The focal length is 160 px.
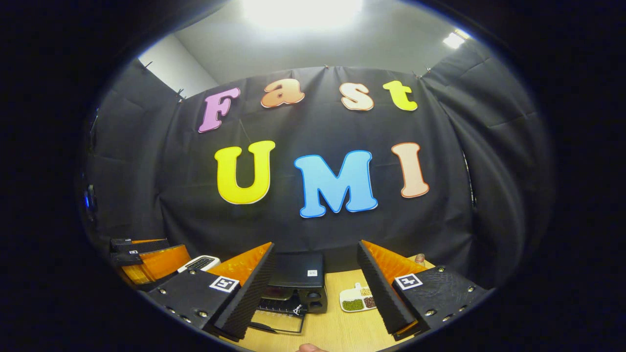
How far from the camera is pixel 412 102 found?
27.68 inches

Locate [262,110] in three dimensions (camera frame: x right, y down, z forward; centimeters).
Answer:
(-27.1, -40.9, 71.7)

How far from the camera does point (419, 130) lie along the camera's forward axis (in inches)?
26.65

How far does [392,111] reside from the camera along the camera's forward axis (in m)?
0.699

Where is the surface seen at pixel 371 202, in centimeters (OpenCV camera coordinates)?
(25.2, 11.6, 65.1)

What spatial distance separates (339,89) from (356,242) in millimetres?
899

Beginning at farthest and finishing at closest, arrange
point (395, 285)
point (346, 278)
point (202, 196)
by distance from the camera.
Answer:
point (202, 196) → point (346, 278) → point (395, 285)

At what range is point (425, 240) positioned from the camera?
2.020 ft

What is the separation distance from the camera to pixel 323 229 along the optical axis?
652 mm

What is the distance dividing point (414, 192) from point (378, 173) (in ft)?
0.725

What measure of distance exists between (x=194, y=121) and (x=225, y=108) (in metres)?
0.209

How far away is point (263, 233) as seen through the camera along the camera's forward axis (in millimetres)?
654

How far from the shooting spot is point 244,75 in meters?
1.654

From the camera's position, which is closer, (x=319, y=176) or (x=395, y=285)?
(x=395, y=285)

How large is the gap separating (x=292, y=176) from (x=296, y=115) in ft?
1.123

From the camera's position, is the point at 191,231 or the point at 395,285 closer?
the point at 395,285

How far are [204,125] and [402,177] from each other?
1.101 metres

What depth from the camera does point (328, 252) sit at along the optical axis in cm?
63.8

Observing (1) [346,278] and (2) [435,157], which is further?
(2) [435,157]

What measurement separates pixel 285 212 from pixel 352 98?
736 mm

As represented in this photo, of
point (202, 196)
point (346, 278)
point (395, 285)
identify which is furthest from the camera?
point (202, 196)

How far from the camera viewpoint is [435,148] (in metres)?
0.657

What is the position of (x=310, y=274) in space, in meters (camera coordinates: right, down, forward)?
(-0.010, 0.325, 0.392)
